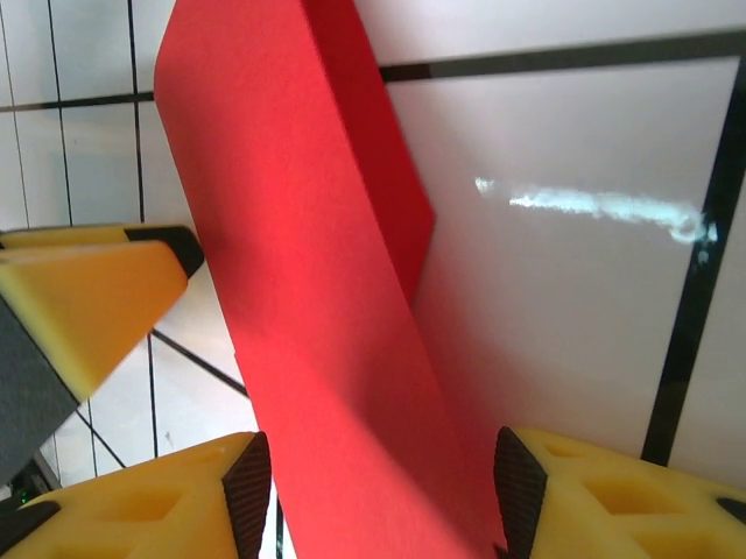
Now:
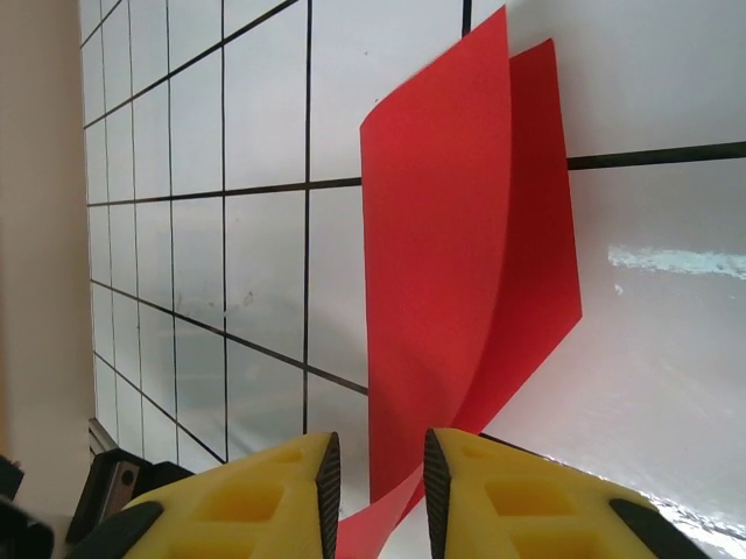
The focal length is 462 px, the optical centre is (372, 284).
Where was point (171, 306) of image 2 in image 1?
hidden
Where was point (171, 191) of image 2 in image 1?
[13, 99]
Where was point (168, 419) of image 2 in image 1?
hidden
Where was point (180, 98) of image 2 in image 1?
out of view
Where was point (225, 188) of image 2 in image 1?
[60, 97]
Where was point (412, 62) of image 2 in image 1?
out of view
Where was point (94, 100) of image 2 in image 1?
out of view
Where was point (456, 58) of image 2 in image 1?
out of view
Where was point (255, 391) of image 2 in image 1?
hidden
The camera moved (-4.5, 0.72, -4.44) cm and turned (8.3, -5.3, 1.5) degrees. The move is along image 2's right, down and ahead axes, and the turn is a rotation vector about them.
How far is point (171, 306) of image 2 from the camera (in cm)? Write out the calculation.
Match in image 1: hidden, so can't triangulate
Estimated depth ≈ 40.5 cm
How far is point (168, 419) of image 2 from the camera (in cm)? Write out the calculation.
Match in image 1: hidden, so can't triangulate
Estimated depth ≈ 43.1 cm
